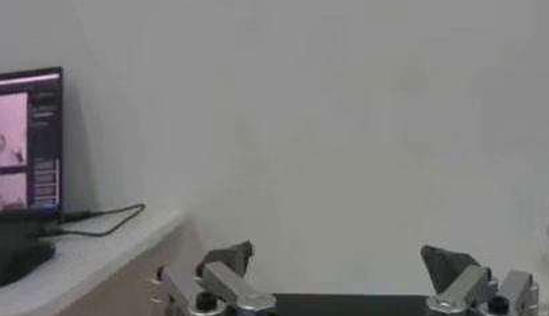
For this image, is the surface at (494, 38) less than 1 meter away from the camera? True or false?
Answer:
true
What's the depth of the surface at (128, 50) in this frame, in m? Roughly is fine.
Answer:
0.75
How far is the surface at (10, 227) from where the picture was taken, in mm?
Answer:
735
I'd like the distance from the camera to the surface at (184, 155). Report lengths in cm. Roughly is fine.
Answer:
75
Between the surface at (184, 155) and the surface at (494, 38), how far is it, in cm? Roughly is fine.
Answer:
52
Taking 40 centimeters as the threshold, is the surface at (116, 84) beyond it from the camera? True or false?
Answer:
true
